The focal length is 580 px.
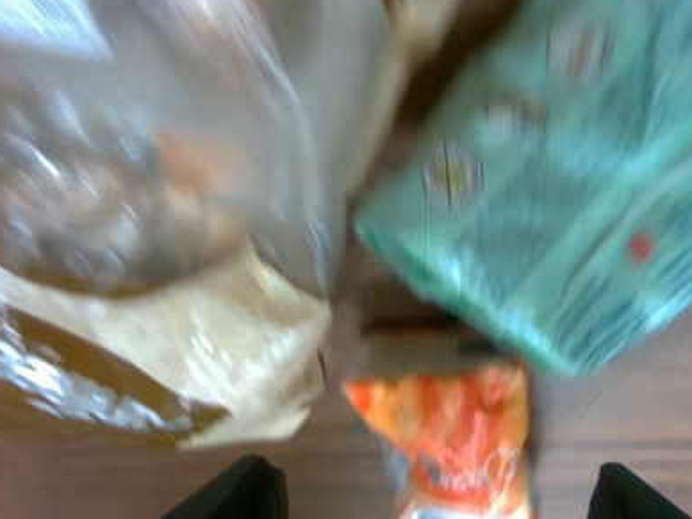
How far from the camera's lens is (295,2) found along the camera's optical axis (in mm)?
109

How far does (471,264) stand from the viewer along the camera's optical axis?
12.7 centimetres

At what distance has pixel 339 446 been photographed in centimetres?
22.9

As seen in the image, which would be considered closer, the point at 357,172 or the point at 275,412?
the point at 357,172

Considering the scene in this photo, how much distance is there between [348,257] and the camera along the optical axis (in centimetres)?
17.9

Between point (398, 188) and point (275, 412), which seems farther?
point (275, 412)

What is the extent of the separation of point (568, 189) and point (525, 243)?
0.015m

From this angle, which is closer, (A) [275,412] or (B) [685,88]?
(B) [685,88]

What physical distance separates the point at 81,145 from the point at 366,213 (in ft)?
0.234

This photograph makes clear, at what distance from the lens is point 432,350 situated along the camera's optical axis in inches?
6.57

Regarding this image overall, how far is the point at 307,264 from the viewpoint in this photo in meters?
0.141

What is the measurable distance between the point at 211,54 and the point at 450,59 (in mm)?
57

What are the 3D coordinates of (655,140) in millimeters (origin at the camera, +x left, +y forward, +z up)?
(-62, 110, 24)

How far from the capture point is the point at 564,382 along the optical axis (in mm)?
178

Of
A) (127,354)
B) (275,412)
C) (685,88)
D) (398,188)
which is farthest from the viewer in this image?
(275,412)

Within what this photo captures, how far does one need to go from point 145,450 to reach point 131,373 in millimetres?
125

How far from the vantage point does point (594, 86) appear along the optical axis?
4.33 inches

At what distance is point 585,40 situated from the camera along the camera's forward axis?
0.108 meters

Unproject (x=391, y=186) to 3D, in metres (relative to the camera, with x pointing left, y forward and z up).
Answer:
(-0.010, 0.128, 0.016)

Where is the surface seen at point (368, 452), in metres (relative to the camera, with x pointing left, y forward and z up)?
(-0.009, 0.225, -0.075)

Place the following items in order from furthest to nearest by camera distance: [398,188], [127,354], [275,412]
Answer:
[275,412] > [127,354] > [398,188]

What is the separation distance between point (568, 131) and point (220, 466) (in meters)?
0.214
